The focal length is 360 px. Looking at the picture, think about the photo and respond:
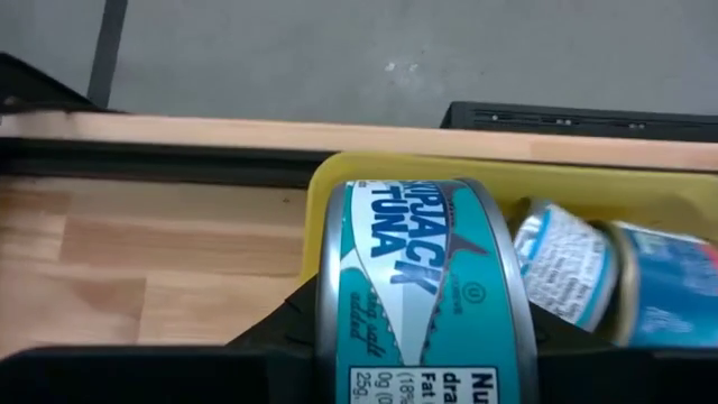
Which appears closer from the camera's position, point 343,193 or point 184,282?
point 343,193

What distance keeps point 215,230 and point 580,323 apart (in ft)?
0.617

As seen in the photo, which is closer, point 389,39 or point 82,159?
point 82,159

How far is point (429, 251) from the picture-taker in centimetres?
6.9

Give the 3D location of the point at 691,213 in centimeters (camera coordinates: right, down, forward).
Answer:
(14.6, 0.4, 15.9)

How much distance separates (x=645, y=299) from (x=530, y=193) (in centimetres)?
5.8

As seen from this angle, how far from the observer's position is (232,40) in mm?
967

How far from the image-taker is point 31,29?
981 millimetres

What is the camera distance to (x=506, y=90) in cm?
92.3

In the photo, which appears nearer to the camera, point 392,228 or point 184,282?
point 392,228

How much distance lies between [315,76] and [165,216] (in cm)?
79.8

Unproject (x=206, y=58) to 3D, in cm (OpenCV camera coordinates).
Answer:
(-41.2, -38.9, 95.8)

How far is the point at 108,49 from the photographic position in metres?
0.971

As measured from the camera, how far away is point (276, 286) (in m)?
0.209

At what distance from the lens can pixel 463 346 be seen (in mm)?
61

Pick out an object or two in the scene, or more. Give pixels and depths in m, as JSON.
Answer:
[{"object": "tuna can", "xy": [417, 297], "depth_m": 0.064}]

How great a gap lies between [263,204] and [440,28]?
3.009ft

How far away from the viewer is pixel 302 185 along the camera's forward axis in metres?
0.216
